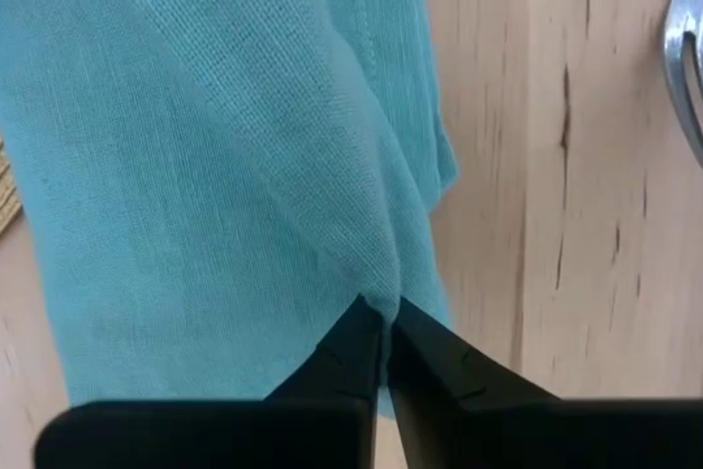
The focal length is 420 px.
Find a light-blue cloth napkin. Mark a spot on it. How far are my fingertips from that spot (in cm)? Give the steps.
Where the fingertips would meet: pixel (378, 308), depth ≈ 10.9 cm
Light-blue cloth napkin: pixel (221, 128), depth ≈ 12.0 cm
Forward = object depth − fingertip depth = 12.0 − 10.9 = 1.1 cm
Right of the fingertips ≈ -4.4 cm
Down from the fingertips ≈ -4.9 cm
Straight-line distance = √(forward² + right² + down²) = √(1.1² + (-4.4)² + (-4.9)²) = 6.7 cm
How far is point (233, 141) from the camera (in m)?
0.120
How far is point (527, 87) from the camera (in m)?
0.120
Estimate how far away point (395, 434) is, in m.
0.149
